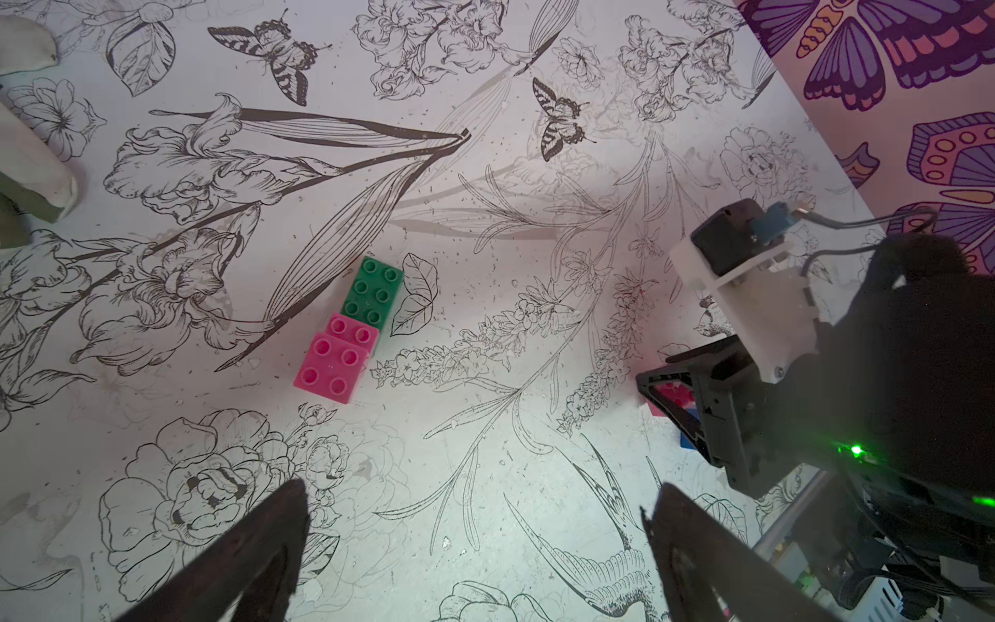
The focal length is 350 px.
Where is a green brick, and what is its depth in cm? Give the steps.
Location: (378, 279)
Edge pixels: (352, 284), (393, 301)
Span in the image = √((393 − 352)² + (301 − 284)²) = 44 px
True span ≈ 3.1 cm
Depth = focal length × true span ÷ span in the image = 350 × 3.1 ÷ 44 = 24.7 cm
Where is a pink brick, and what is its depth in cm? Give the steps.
Location: (329, 372)
Edge pixels: (305, 357), (358, 380)
Span in the image = √((358 − 305)² + (380 − 357)²) = 58 px
True span ≈ 3.2 cm
Depth = focal length × true span ÷ span in the image = 350 × 3.2 ÷ 58 = 19.3 cm
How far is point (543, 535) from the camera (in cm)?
26.2
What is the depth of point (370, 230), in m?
0.284
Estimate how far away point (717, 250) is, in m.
0.203
